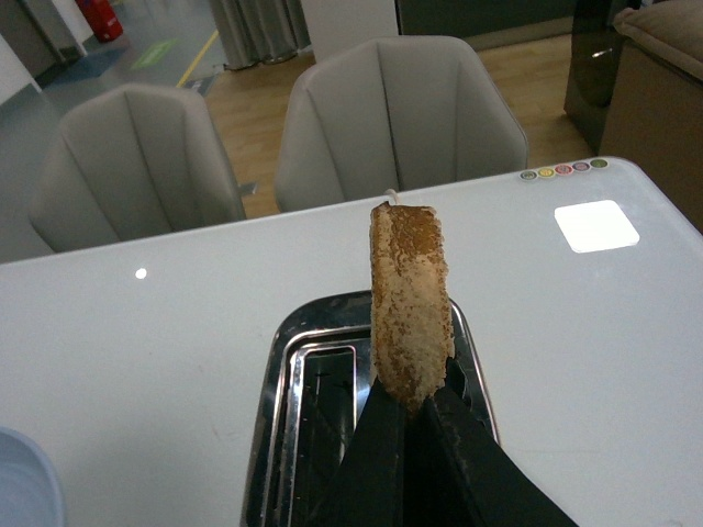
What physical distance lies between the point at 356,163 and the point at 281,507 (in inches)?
29.38

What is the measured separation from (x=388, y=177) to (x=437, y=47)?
0.26m

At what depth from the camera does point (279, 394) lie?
298mm

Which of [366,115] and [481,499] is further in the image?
[366,115]

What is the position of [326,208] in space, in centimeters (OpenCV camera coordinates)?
(-4.4, -10.4, 75.2)

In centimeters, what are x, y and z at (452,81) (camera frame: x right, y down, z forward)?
(18.9, -35.5, 82.5)

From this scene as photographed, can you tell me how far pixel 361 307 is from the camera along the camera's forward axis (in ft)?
1.12

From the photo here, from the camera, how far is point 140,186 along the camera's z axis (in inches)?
38.14

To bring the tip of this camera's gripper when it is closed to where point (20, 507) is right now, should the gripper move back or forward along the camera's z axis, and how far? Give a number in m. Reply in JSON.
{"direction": "forward", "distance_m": 0.128}

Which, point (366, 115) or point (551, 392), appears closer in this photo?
point (551, 392)

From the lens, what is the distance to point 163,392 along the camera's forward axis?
552 millimetres

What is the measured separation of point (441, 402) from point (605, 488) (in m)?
0.41

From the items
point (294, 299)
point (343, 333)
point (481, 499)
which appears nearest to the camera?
point (481, 499)

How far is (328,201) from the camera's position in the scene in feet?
2.91

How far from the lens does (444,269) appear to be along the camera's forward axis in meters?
0.09

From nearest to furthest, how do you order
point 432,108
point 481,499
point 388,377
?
point 481,499 < point 388,377 < point 432,108

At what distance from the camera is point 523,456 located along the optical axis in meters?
0.42

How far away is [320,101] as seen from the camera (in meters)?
0.84

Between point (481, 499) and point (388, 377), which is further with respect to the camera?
point (388, 377)

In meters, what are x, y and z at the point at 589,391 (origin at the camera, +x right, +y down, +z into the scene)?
(0.247, 0.128, 0.451)

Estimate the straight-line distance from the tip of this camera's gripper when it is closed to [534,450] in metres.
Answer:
0.40

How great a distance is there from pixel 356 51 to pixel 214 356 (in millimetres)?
630

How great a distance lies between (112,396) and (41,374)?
0.14 meters

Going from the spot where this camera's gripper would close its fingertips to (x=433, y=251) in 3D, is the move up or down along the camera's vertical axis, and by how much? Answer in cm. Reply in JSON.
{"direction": "up", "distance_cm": 2.6}

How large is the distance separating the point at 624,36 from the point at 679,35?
37.5 cm

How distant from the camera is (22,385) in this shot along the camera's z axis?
0.60 m

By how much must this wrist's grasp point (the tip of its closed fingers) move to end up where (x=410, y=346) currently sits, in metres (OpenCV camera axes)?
(0.003, -0.007, -0.015)
